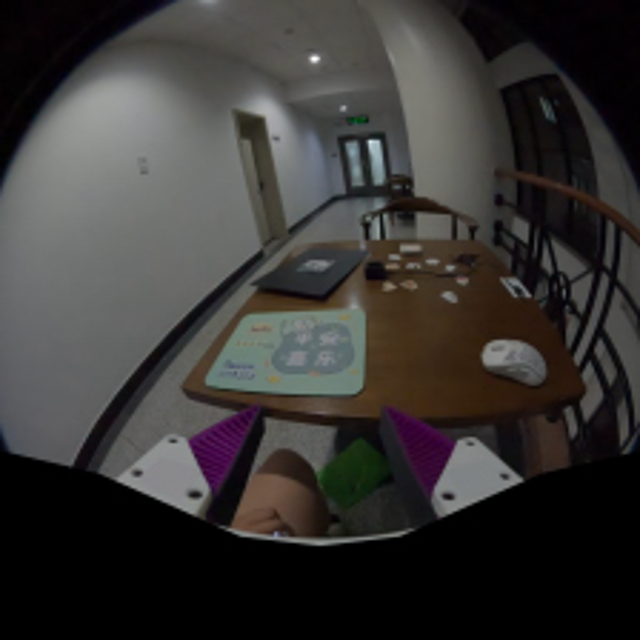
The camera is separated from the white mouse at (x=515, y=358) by twenty-seven centimetres.
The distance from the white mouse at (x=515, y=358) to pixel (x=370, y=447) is eighty centimetres.
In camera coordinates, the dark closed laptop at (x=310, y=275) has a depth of sixty-five centimetres.
